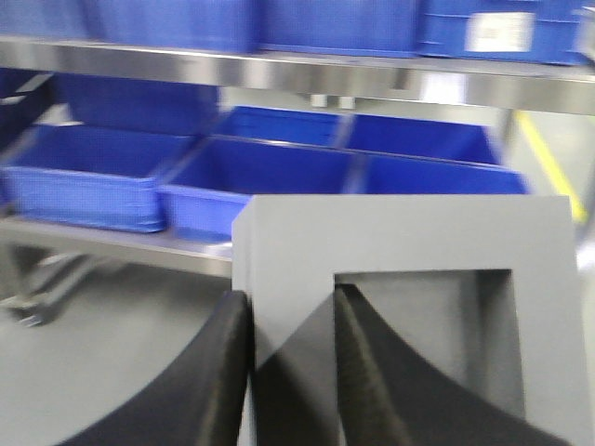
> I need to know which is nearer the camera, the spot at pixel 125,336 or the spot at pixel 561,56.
The spot at pixel 561,56, I think.
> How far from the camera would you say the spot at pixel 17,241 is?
I'd estimate 1.28 m.
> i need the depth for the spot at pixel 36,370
Roughly 1.30 m.
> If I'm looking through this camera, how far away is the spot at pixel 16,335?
Close to 1.41 m.
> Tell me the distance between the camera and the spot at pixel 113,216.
The spot at pixel 113,216 sits about 1.23 m away.
